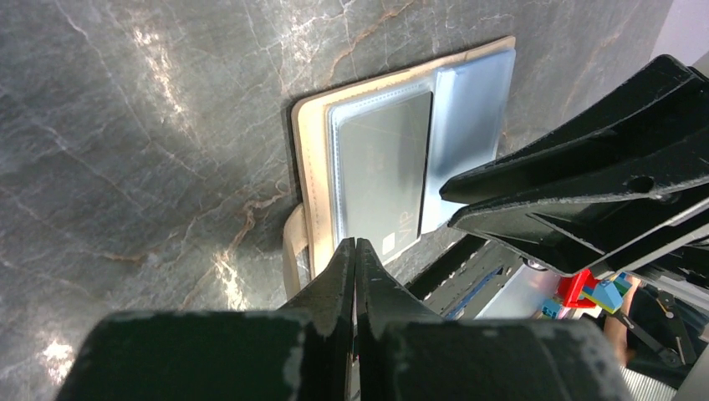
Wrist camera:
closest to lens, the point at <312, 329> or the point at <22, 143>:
The point at <312, 329>.
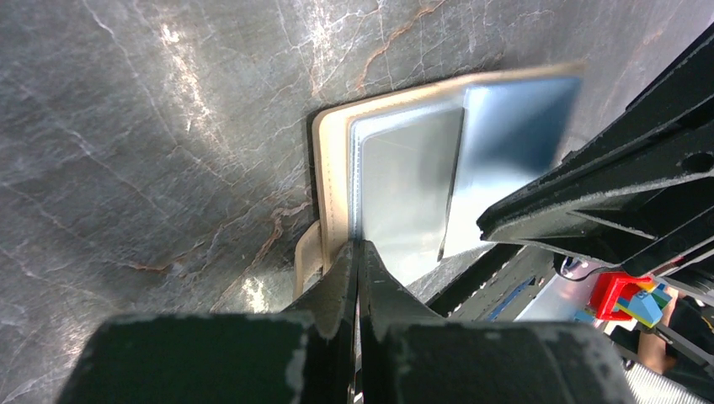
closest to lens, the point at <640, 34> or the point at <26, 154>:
The point at <26, 154>.
